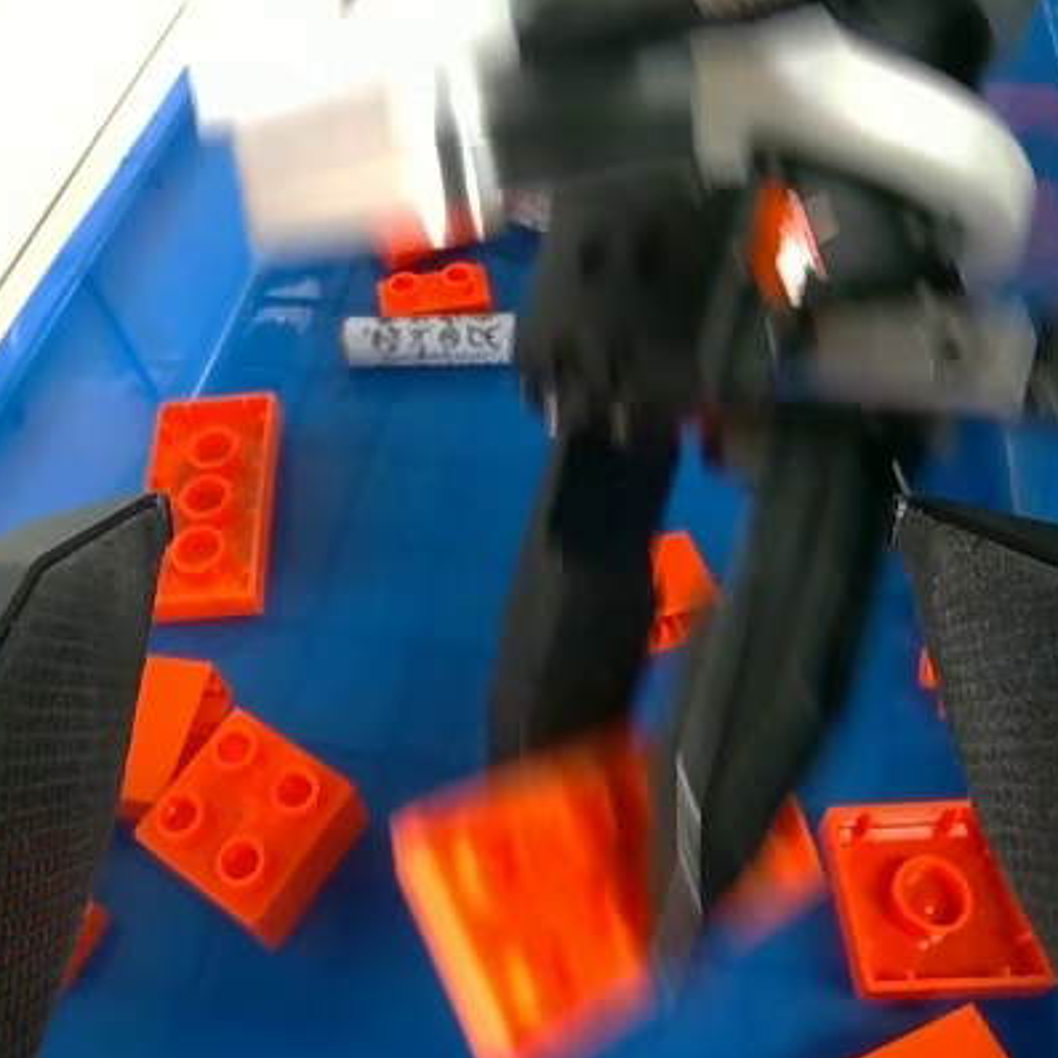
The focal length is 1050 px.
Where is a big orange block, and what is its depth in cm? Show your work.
Position in the image: (254, 819)
Opposite edges: (184, 770), (326, 877)
Size in pixels = √((326 − 184)² + (877 − 770)²) = 178 px
Actual size ≈ 3.3 cm
Distance = focal length × actual size ÷ size in pixels = 1050 × 3.3 ÷ 178 = 19.5 cm
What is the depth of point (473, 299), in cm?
27.8
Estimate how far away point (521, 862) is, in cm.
13.3
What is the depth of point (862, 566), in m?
0.127
